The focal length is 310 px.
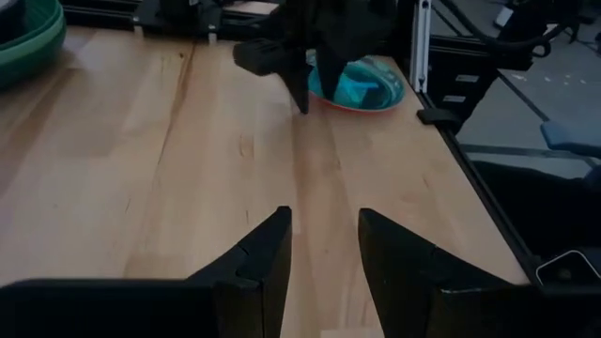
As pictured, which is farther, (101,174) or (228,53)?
(228,53)

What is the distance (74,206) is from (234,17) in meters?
0.39

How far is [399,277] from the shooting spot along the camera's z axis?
7.4 cm

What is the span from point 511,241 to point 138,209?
345 mm

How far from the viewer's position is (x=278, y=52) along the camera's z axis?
0.990 ft

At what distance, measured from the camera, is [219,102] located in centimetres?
37.0

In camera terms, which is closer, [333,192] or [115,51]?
[333,192]

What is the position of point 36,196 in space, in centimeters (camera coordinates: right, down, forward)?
(-22.0, 2.0, 24.8)

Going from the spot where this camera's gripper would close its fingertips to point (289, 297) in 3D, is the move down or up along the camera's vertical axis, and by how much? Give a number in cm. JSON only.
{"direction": "down", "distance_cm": 7.4}

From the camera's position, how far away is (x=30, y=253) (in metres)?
0.22

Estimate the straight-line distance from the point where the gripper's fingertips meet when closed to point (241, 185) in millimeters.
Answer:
193

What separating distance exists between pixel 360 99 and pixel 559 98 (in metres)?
3.04

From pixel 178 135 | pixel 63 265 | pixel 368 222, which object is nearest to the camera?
pixel 368 222

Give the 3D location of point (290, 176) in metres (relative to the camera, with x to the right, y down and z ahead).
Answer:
(-0.012, 0.004, 0.308)

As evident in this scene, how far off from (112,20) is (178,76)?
168 millimetres

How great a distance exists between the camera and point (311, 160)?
12.93 inches

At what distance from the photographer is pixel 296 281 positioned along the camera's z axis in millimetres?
235

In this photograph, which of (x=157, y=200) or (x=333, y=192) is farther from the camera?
(x=333, y=192)

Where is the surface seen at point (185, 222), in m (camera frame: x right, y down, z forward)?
(-0.098, 0.041, 0.254)

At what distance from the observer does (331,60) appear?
0.34 meters

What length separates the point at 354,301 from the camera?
23.1 centimetres

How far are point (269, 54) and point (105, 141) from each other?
0.18 m

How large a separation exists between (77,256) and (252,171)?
0.15 m

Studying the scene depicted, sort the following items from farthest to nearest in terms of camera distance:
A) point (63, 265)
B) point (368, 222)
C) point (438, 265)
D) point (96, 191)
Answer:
1. point (96, 191)
2. point (63, 265)
3. point (368, 222)
4. point (438, 265)

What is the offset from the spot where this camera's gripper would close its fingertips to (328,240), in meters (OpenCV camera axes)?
(0.012, 0.040, 0.154)

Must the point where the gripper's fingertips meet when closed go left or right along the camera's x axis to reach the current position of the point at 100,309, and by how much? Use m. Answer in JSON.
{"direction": "left", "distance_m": 0.033}

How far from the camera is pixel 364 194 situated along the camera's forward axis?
12.05 inches
